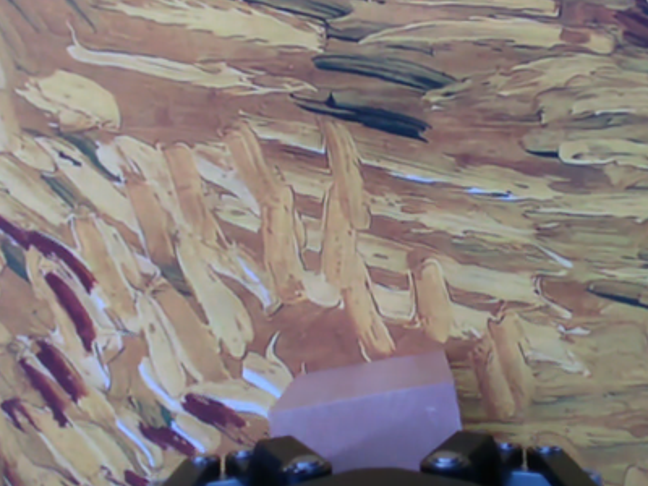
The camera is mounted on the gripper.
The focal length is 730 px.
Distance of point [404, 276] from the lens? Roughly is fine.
It's roughly 11 inches from the lens.

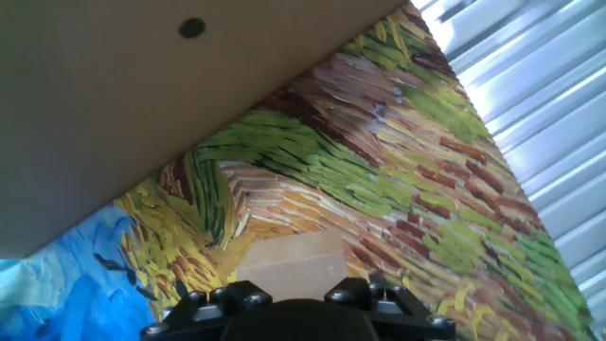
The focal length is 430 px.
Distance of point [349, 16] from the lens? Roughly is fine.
It's roughly 17 inches from the lens.

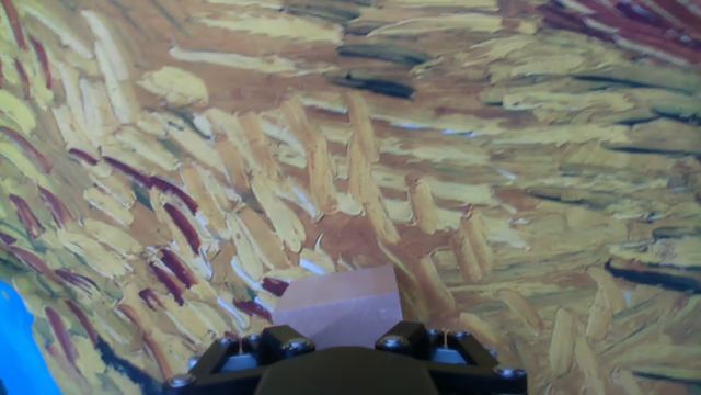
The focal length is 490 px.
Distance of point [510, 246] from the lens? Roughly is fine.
It's roughly 11 inches from the lens.

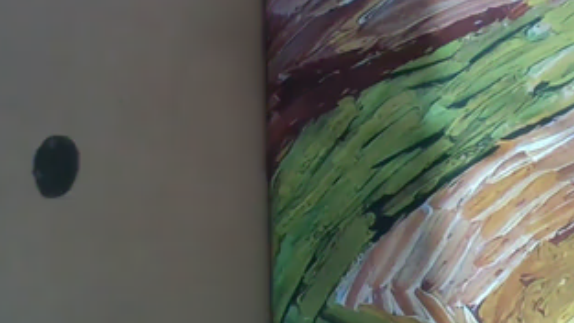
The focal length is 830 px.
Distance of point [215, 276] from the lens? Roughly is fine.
It's roughly 15 inches from the lens.

